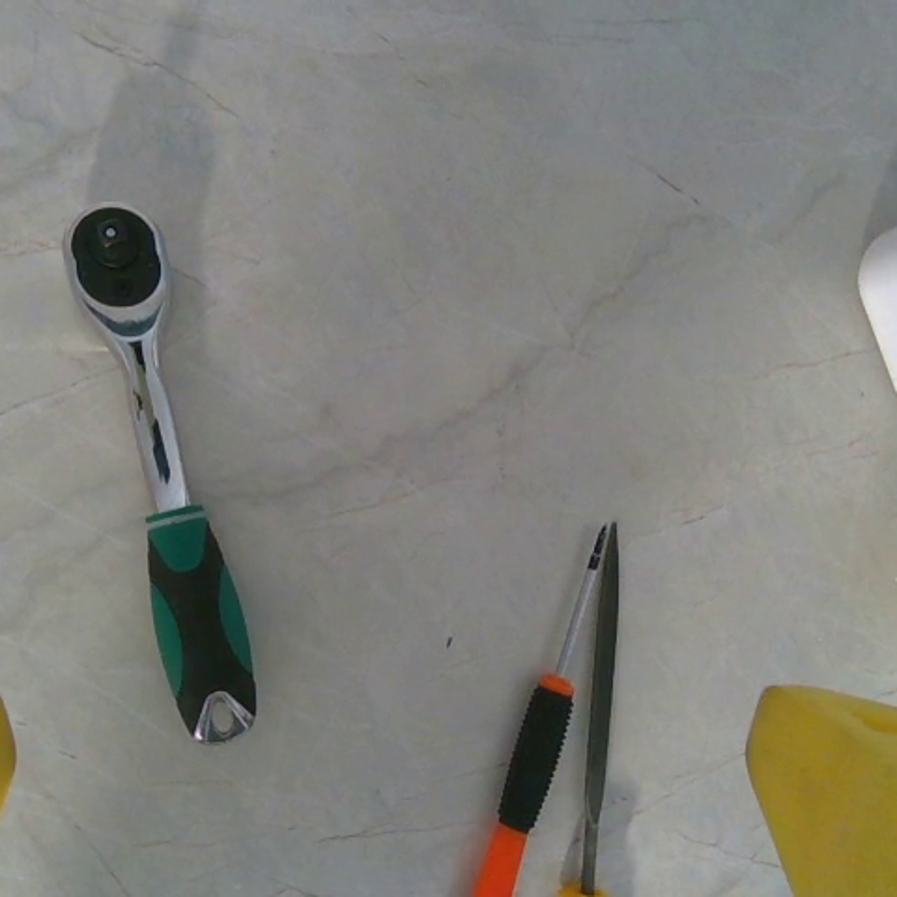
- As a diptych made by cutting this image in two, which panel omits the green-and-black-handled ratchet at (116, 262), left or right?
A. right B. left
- A
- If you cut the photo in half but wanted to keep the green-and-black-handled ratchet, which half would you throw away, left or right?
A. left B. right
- B
